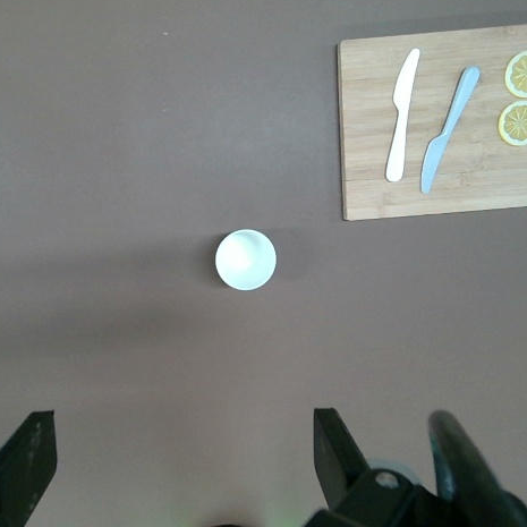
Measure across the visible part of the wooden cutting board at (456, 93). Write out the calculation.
Actual span ≈ 23.9 cm
Opposite edges: (451, 31), (466, 210)
Span in pixels = √((466 − 451)² + (210 − 31)²) = 180 px
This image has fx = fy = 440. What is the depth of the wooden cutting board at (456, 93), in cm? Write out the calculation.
Distance from the camera = focal length × actual span / span in pixels = 440 × 23.9 / 180 = 58.4 cm
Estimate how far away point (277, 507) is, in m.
0.70
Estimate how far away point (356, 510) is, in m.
0.09
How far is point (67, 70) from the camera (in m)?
0.59
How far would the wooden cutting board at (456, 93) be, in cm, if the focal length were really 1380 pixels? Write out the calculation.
Distance from the camera = focal length × actual span / span in pixels = 1380 × 23.9 / 180 = 183.2 cm
